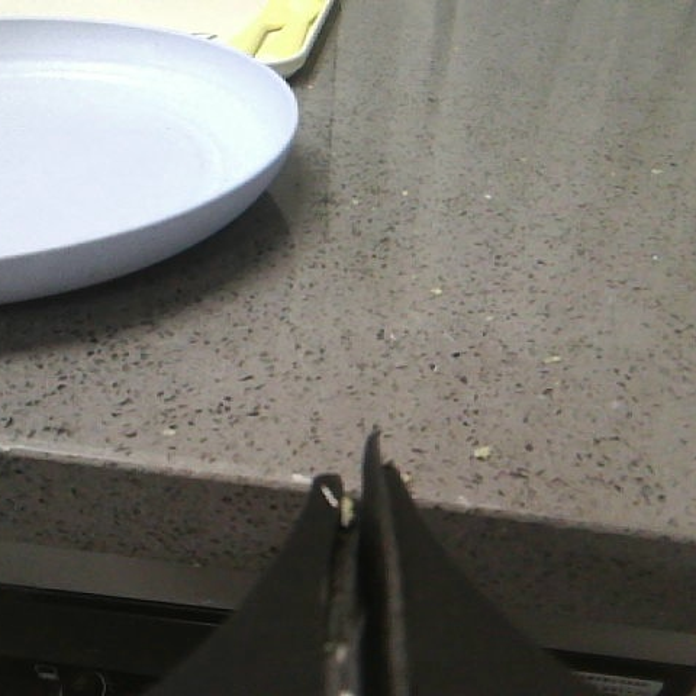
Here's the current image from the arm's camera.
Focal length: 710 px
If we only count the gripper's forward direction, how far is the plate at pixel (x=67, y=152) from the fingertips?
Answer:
Around 20 cm
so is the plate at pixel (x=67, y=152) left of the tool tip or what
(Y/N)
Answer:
Y
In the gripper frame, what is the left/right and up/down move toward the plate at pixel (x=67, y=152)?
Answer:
Left: 12 cm, then up: 4 cm
